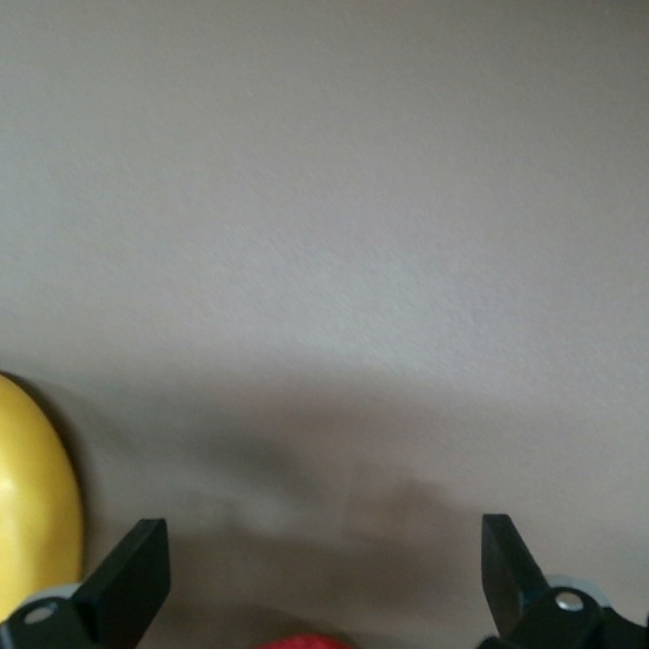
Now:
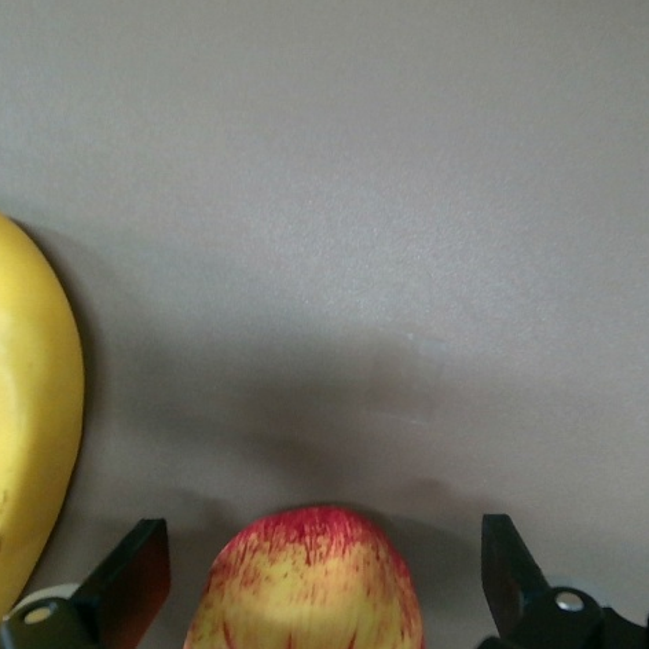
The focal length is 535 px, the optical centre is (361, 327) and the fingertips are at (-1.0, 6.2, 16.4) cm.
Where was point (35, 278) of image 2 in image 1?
[35, 444]
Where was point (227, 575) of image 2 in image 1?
out of view
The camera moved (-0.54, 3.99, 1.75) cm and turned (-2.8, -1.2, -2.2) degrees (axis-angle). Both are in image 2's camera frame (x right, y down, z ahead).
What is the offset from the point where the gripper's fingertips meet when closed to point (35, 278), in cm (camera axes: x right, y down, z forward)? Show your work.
Match in image 1: (35, 444)
Lens distortion: small
Without the rotation = (35, 444) rotated by (2.8, 1.2, 2.2) degrees = (49, 404)
Parallax in y = 404 - 278 = 126 px
Pixels from centre = 404 - 327 = 77 px
Depth = (focal length * move down - pixels from centre * move ahead) / parallax = (535 * 3.99 - 77 * 1.75) / 126 = (2134.65 - 134.75) / 126 = 1999.9 / 126 = 15.9 cm
Right of the camera = (x - centre x) * depth / focal length = (35 - 361) * 15.9 / 535 = -9.7 cm
Down from the camera = (y - centre y) * depth / focal length = (278 - 327) * 15.9 / 535 = -1.5 cm
Offset = (right, down, depth) - fingertips = (-9.7, -1.5, 15.9) - (-1.0, 6.2, 16.4) = (-8.7, -7.7, -0.5) cm
Between the fingers? no
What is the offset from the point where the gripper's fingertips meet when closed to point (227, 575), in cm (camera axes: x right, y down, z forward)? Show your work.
Match in image 1: out of view, so can't triangulate
Estimated depth ~ 14.5 cm
Right of the camera = (x - centre x) * depth / focal length = (227 - 361) * 14.5 / 535 = -3.6 cm
Down from the camera = (y - centre y) * depth / focal length = (575 - 327) * 14.5 / 535 = 6.7 cm
Offset = (right, down, depth) - fingertips = (-3.6, 6.7, 14.5) - (-1.0, 6.2, 16.4) = (-2.6, 0.5, -1.9) cm
Between the fingers? maybe
